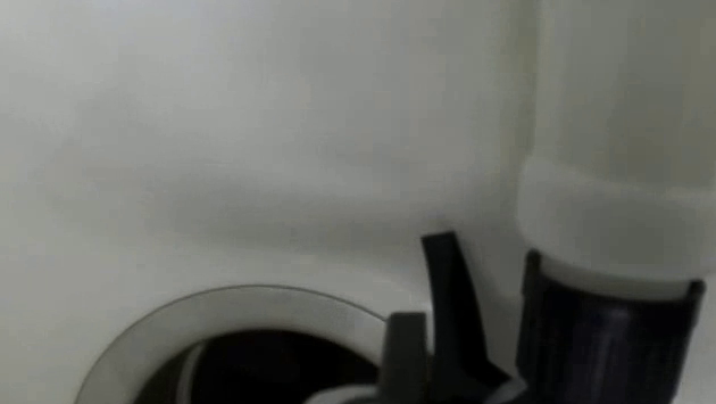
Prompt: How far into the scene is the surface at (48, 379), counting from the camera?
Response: Approximately 22.3 cm.

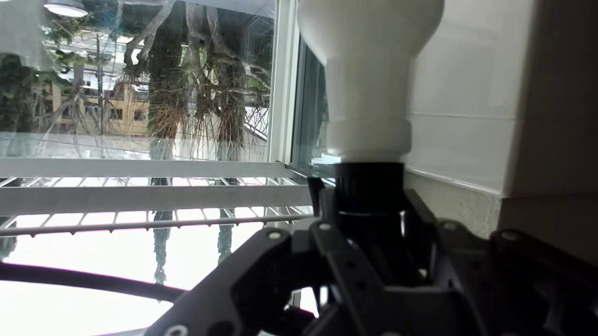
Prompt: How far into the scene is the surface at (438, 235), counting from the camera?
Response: Approximately 11.4 cm.

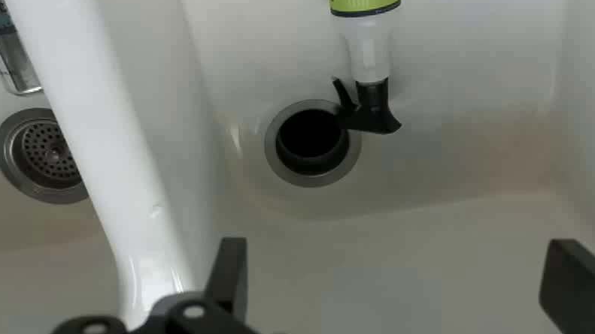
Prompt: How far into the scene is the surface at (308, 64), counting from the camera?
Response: Approximately 60.7 cm.

